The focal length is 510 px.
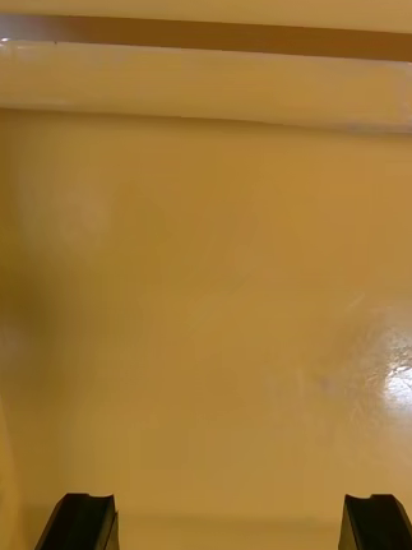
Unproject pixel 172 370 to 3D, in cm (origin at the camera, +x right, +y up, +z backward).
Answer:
(-1.5, -4.4, -23.5)

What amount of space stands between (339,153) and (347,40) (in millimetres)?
75

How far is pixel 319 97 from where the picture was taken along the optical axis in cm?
11.3

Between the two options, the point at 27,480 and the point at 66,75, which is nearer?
the point at 66,75

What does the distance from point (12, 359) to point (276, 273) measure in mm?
128

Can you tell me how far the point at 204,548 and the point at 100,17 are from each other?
0.931ft

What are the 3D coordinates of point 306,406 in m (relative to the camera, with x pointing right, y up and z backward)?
(0.049, -0.063, -0.241)

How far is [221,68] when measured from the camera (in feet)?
0.367

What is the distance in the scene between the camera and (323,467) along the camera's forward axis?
0.260 m

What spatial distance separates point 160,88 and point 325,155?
0.293 feet

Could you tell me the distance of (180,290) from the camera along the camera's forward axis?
0.215 m

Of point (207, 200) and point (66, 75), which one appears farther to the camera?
point (207, 200)

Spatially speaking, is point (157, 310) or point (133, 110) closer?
point (133, 110)

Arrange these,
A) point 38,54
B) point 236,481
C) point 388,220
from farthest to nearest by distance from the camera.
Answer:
point 236,481
point 388,220
point 38,54

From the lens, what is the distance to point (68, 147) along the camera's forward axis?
190 mm

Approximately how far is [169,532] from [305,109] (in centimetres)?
25.8

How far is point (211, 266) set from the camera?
209 millimetres

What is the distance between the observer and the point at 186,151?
18.7 cm

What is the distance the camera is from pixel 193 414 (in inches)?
9.73

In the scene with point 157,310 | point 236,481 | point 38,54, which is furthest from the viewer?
point 236,481

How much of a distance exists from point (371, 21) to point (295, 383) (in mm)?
168

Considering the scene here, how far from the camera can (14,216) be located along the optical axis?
0.204 m

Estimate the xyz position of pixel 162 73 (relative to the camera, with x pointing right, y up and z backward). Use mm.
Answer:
(-10, 45, -113)
